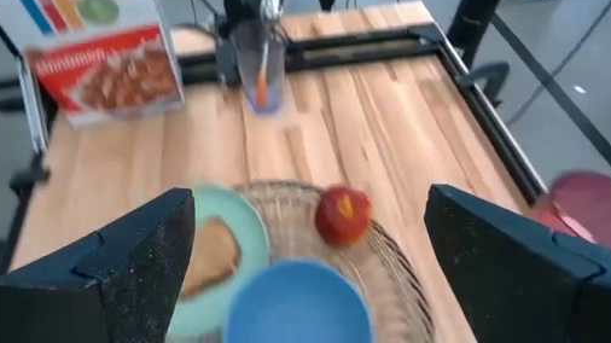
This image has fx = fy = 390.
- Reading the scene right to left like a line of text, which comes first, the toast slice at (215, 259) or the red apple at (344, 208)?
- The red apple
- Which edge of the red apple at (344, 208), left or right as the camera sees it, should a person grab to hold it at the end nearest the gripper?
- Left
- In the camera's view, would moving the gripper a little to the left bring it sideways nearer to the toast slice at (215, 259)?
- Yes
- If the goal is to get the teal plate at (199, 317) nearer the photo's vertical midline, should I tap its right or left side?
- Left
